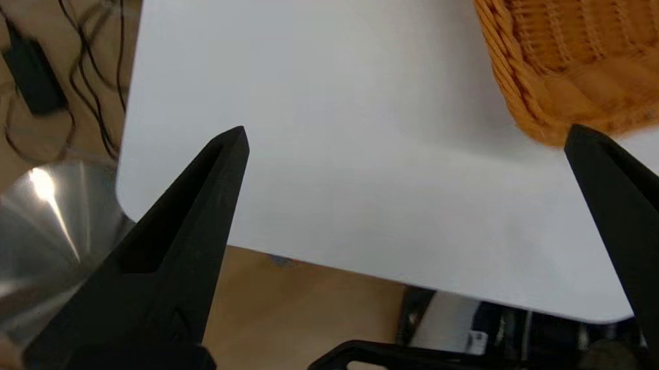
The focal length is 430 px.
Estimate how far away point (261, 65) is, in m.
0.324
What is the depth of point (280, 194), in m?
0.333
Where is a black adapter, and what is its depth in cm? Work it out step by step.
Location: (31, 75)
Endpoints: (6, 18), (51, 113)
Apparent span = sqrt((51 - 6)^2 + (113 - 18)^2) = 105 px
Real span: about 26.1 cm
Distance = focal length * real span / apparent span = 430 * 26.1 / 105 = 106.9 cm
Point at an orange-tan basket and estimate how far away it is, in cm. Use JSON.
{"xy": [613, 13], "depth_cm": 30.6}
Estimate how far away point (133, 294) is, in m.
0.069
